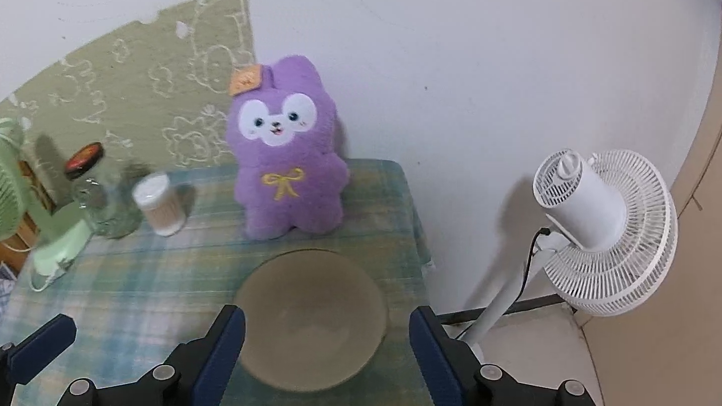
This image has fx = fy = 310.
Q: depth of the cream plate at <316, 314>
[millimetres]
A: 268 mm
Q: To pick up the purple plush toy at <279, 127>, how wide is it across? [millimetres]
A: 116 mm
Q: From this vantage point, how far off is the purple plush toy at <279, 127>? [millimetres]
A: 322 mm
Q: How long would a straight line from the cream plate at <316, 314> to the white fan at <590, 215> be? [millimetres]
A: 381 mm
